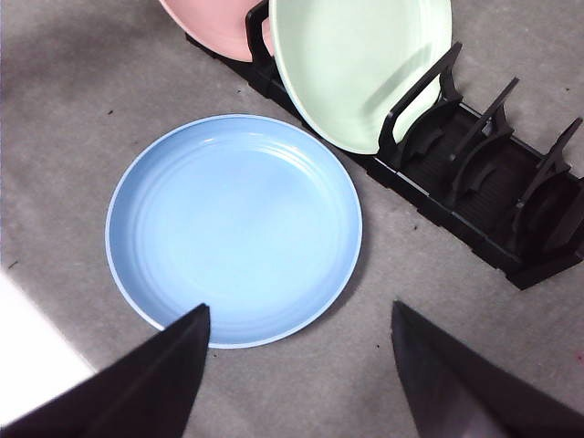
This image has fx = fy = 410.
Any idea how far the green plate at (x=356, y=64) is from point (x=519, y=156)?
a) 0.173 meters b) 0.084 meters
a) 0.173 meters
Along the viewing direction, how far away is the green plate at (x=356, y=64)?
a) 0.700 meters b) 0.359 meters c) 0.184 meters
b) 0.359 meters
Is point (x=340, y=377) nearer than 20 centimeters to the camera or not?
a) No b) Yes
a) No
